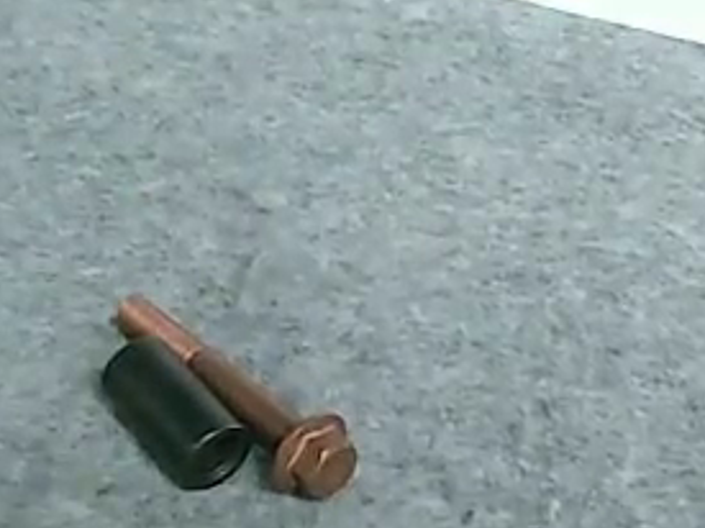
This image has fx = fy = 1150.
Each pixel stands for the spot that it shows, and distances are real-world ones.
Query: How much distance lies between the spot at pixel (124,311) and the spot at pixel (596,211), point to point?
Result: roughly 14.2 centimeters
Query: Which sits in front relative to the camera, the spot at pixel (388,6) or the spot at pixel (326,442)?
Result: the spot at pixel (326,442)
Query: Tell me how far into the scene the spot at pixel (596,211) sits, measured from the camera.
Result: roughly 34.0 centimeters
